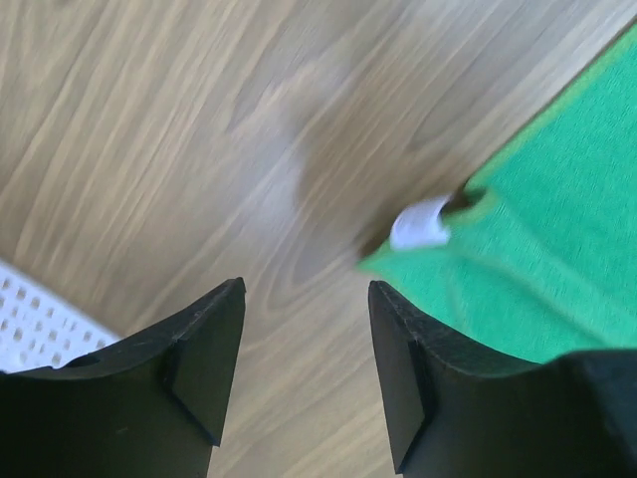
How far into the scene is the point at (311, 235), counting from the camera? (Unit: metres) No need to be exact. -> 0.21 m
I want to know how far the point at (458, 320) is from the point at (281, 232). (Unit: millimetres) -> 108 mm
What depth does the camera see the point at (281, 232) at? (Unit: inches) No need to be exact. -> 8 in
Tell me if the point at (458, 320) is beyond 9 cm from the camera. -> Yes
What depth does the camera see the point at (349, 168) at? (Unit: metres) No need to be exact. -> 0.19 m
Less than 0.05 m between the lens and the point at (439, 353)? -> No
